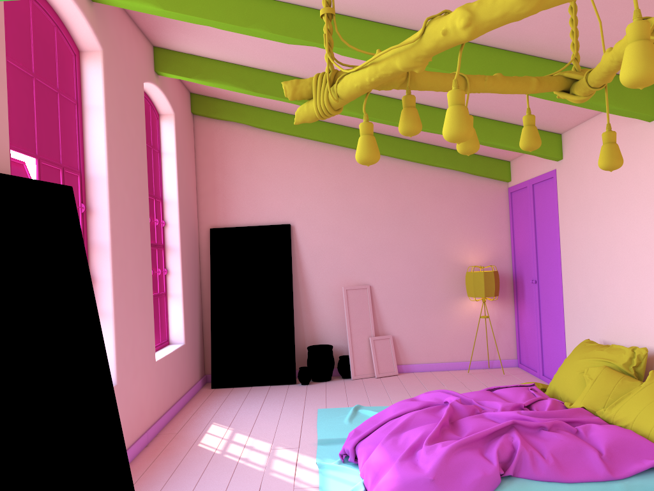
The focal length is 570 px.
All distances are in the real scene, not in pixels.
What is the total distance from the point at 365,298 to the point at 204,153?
3.10 metres

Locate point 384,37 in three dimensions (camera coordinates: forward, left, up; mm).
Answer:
(4473, -457, 1694)

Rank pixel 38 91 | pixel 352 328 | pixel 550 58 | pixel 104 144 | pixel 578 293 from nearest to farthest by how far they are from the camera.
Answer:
pixel 38 91
pixel 550 58
pixel 104 144
pixel 578 293
pixel 352 328

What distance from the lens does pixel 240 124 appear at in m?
8.16

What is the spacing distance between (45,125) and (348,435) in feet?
11.2

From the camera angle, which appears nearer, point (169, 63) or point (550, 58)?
point (550, 58)

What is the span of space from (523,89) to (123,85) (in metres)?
3.90

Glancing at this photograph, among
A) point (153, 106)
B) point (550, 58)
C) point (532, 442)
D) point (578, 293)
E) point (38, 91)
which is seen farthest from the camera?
point (153, 106)

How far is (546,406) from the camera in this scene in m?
4.61

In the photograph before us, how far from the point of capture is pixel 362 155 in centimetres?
227

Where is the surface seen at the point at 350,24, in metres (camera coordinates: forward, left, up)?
(4.47, -0.18, 1.79)

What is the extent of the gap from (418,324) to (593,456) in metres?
4.49

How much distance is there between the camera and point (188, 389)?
23.4 ft

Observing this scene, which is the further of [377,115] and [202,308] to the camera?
[202,308]

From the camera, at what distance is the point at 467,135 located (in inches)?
72.5

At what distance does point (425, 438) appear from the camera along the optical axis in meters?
4.02

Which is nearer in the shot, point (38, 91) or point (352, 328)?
point (38, 91)

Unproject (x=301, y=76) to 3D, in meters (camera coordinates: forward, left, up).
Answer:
(6.24, 0.28, 1.93)

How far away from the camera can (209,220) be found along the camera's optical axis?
8135 millimetres

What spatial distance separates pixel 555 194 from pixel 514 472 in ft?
12.6

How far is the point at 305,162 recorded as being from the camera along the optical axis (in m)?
8.16

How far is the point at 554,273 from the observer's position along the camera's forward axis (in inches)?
264

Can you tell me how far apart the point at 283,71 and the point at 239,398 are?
12.9ft
